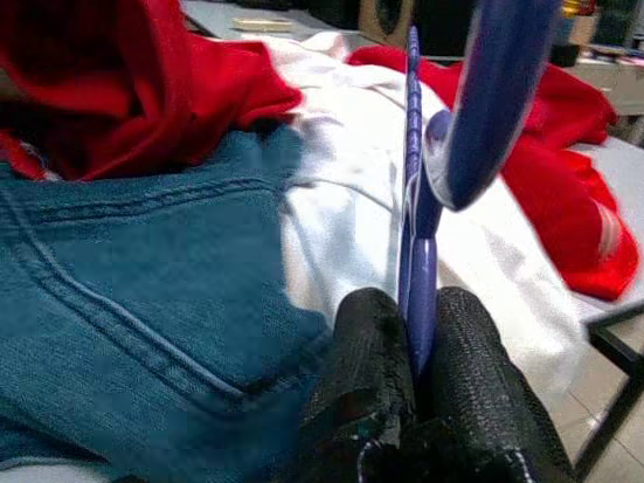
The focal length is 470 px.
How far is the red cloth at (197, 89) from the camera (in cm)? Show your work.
Actual size: about 14.1 cm
Opposite edges: (20, 89), (295, 89)
Size in pixels = 295 - 20 = 275 px
Depth = focal length * actual size / size in pixels = 470 * 14.1 / 275 = 24.1 cm
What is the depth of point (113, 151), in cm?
22.0
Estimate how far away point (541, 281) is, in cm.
27.0
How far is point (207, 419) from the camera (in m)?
0.139
